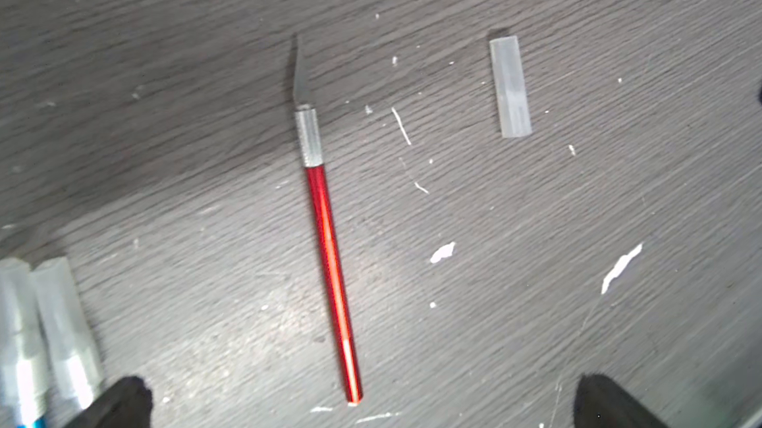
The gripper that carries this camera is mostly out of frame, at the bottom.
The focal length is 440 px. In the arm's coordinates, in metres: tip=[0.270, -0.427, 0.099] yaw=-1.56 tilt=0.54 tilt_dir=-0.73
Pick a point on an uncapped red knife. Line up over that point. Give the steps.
Uncapped red knife: pixel (330, 281)
Spot straight below the gripper: (275, 280)
Offset right in the picture: about 0.021 m
Offset up in the picture: about -0.001 m
Picture right, in the arm's axes = (cos(yaw), sin(yaw)) = (cos(-1.56), sin(-1.56)) = (0.011, -1.000)
Picture up, in the arm's axes = (-sin(yaw), cos(yaw)) = (1.000, 0.011)
Move = offset right * picture right + offset up * picture up = 0.021 * (0.011, -1.000) + (-0.001) * (1.000, 0.011) = (-0.001, -0.021) m
Target = tip + move = (0.270, -0.427) + (-0.001, -0.021) = (0.269, -0.448) m
Distance to move = sqrt((-0.001)^2 + (-0.021)^2) = 0.021 m
Lined up already (within 0.02 m)? 0.021 >= 0.02, so no
